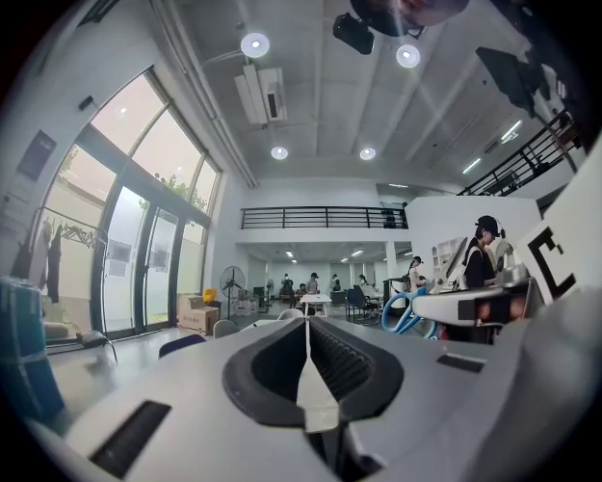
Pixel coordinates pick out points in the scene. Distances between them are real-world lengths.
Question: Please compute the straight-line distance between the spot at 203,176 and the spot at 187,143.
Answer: 1.05 m

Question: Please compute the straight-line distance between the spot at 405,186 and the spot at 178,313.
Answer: 8.41 m

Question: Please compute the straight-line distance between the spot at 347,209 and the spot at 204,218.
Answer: 4.39 m

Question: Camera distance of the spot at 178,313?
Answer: 2.25 m

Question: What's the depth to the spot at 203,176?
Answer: 3.51 m

